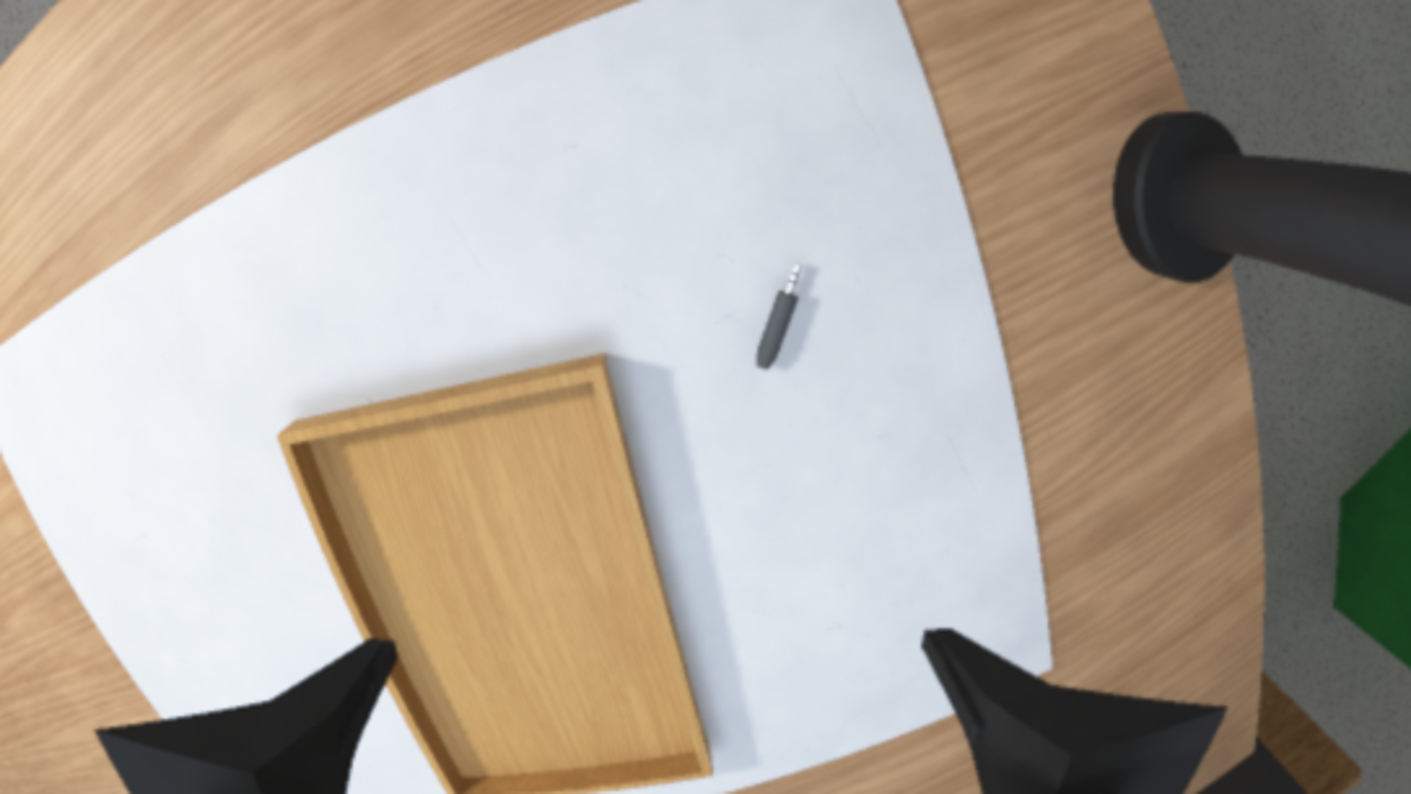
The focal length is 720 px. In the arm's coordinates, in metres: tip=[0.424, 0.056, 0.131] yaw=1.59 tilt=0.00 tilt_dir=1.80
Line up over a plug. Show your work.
Plug: at (776, 323)
Where the gripper would land: (651, 353)
Gap right in the picture ≈ 0.055 m
Gap up in the picture ≈ 0.015 m
Picture right, in the arm's axes = (cos(yaw), sin(yaw)) = (cos(1.59), sin(1.59)) = (-0.019, 1.000)
Picture up, in the arm's axes = (-sin(yaw), cos(yaw)) = (-1.000, -0.019)
Move = gap right * picture right + gap up * picture up = 0.055 * (-0.019, 1.000) + 0.015 * (-1.000, -0.019) = (-0.016, 0.055) m
Target = tip + move = (0.424, 0.056) + (-0.016, 0.055) = (0.408, 0.111) m
Distance to move = sqrt((-0.016)^2 + 0.055^2) = 0.057 m
Lined up before the move (within 0.02 m)? 0.057 >= 0.02, so no
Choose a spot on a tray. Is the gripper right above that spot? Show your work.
Tray: at (507, 582)
Where the gripper would land: (651, 353)
Gap right in the picture ≈ -0.077 m
Gap up in the picture ≈ -0.121 m
Picture right, in the arm's axes = (cos(yaw), sin(yaw)) = (cos(1.59), sin(1.59)) = (-0.019, 1.000)
Picture up, in the arm's axes = (-sin(yaw), cos(yaw)) = (-1.000, -0.019)
Move = gap right * picture right + gap up * picture up = -0.077 * (-0.019, 1.000) + (-0.121) * (-1.000, -0.019) = (0.122, -0.075) m
Target = tip + move = (0.424, 0.056) + (0.122, -0.075) = (0.546, -0.019) m
Distance to move = sqrt(0.122^2 + (-0.075)^2) = 0.143 m
Lined up (within 0.02 m)? 0.143 >= 0.02, so no
